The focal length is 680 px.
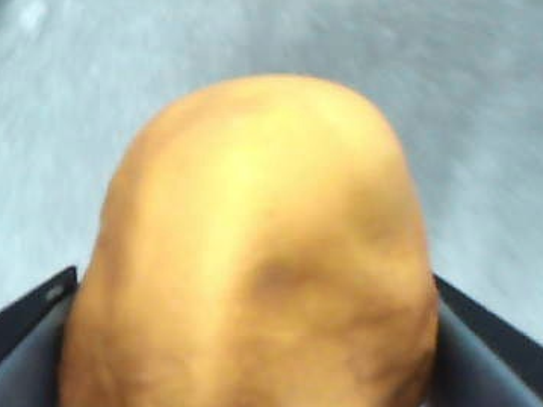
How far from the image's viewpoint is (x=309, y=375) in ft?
0.292

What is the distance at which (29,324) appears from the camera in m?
0.103

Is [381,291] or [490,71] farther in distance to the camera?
[490,71]

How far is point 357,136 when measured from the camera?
0.097 m

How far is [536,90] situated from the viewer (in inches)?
7.85

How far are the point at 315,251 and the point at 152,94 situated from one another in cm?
12.9

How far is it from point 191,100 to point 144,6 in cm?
11.1

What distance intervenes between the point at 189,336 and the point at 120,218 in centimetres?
2.2

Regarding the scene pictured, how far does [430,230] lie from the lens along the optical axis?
206mm

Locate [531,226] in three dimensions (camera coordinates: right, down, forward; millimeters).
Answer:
(76, 6, 204)

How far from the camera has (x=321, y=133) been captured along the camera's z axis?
0.095 m

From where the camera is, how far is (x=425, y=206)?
0.673 ft

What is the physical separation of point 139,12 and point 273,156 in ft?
0.424

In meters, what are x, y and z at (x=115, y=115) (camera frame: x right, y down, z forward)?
(-0.048, -0.027, 0.206)

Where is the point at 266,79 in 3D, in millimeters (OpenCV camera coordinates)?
(-1, -20, 106)

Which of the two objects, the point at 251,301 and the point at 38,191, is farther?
the point at 38,191

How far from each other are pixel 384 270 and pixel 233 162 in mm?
26

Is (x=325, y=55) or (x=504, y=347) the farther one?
(x=325, y=55)

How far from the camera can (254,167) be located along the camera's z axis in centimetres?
9.0

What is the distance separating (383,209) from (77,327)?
0.161 ft

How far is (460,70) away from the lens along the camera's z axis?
200mm
